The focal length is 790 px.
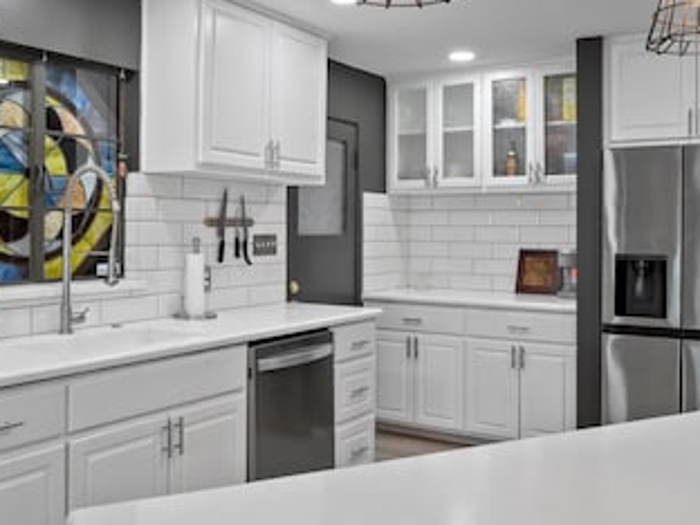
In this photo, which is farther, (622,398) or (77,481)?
(622,398)

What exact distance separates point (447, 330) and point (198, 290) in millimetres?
1809

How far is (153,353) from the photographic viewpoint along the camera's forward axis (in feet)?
8.87

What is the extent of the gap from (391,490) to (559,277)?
158 inches

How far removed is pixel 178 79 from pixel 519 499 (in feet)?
8.87

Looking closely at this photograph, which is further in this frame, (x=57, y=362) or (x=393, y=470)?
(x=57, y=362)

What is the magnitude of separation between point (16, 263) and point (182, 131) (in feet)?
2.84

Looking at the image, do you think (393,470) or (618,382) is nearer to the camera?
(393,470)

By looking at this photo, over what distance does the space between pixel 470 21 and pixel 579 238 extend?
4.31ft

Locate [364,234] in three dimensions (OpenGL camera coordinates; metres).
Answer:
(0.10, 0.18, -5.20)

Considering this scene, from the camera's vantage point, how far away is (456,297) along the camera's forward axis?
4995mm

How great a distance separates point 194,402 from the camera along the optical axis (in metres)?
2.92

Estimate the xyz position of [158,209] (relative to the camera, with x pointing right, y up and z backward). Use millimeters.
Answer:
(-868, 239, -3605)

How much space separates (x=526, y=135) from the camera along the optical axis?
189 inches

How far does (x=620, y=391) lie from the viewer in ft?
13.6

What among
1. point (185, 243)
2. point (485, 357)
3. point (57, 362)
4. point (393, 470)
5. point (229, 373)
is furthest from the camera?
point (485, 357)

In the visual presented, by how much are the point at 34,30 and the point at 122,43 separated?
44cm

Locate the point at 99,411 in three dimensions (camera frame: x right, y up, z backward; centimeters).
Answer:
(-80, -47, -254)

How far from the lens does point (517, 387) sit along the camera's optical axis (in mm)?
4589

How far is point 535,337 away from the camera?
4545mm

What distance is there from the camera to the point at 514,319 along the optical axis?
4617 mm

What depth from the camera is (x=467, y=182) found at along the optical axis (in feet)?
16.5

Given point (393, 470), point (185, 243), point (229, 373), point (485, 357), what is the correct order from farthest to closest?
point (485, 357), point (185, 243), point (229, 373), point (393, 470)
